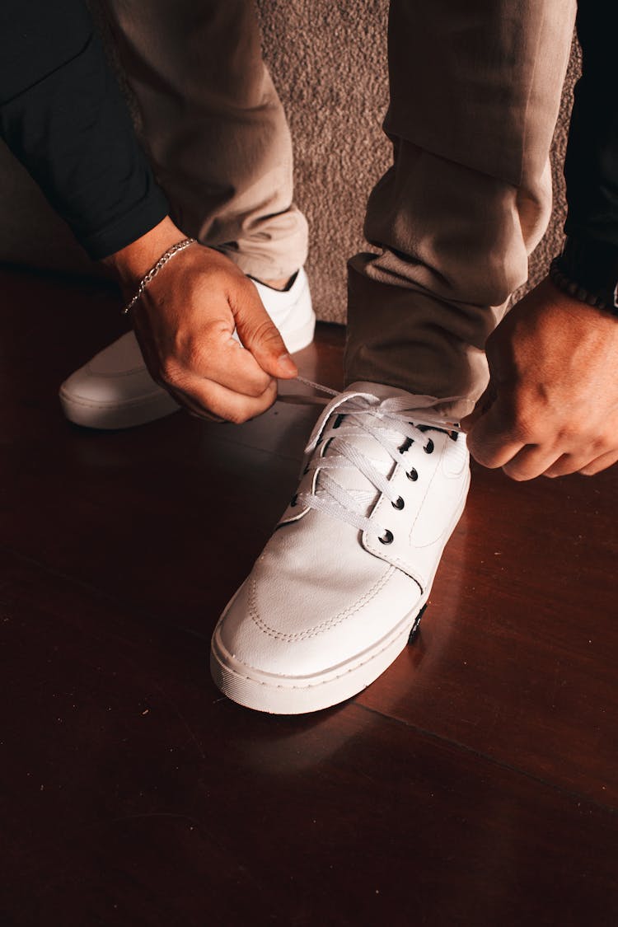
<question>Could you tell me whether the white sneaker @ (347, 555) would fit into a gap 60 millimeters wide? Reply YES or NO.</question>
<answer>NO</answer>
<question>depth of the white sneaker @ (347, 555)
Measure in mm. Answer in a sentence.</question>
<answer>That's 585 millimeters.</answer>
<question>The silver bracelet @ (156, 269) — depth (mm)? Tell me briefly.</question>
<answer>627 millimeters.</answer>
